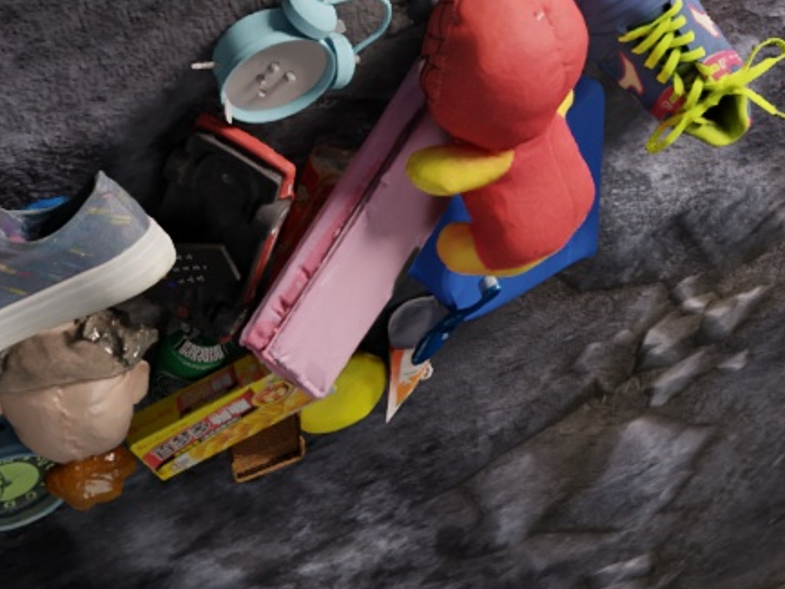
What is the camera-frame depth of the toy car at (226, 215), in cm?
110.2
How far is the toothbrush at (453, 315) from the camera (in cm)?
126.9
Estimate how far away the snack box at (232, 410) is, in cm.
123.9
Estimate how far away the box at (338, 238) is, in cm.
110.2
